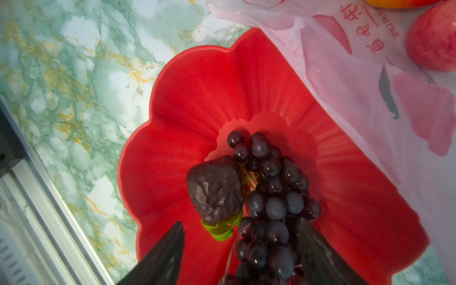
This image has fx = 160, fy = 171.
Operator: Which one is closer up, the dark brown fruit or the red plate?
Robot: The dark brown fruit
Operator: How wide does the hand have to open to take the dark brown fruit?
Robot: 4.3 centimetres
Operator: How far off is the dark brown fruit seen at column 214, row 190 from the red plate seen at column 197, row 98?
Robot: 8.4 centimetres
